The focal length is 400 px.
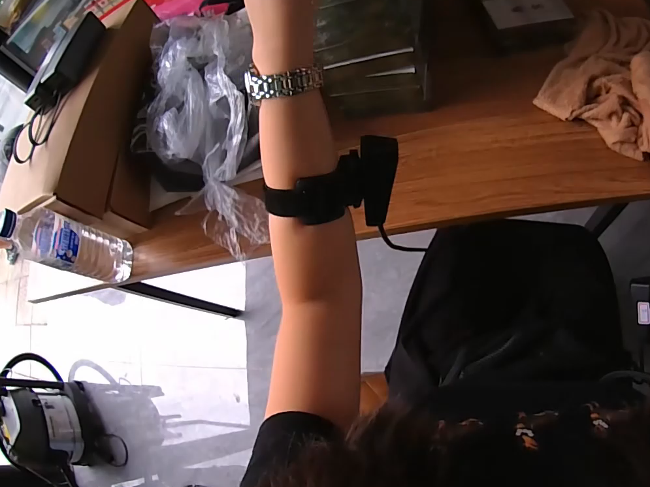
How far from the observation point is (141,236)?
0.556 metres

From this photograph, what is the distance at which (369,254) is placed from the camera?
1245 millimetres

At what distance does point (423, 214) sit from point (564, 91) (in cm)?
21.7

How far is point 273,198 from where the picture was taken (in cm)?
30.3

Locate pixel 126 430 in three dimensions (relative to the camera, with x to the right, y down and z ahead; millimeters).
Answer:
(-903, 748, 1435)

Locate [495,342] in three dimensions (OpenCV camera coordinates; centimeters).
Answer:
(21.0, 12.5, 45.8)

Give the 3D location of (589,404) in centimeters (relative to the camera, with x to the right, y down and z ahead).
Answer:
(17.7, 11.3, 21.6)

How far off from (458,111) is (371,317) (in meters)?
0.817

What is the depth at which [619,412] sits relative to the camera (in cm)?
19.8

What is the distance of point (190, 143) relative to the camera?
451 mm

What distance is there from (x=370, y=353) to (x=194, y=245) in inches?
29.73

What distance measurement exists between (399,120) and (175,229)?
0.322m

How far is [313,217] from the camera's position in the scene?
29.5 centimetres

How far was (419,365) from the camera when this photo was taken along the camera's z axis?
0.546m

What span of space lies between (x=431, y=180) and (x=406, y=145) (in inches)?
2.09

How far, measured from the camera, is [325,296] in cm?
29.9

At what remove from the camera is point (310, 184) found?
28.6 centimetres
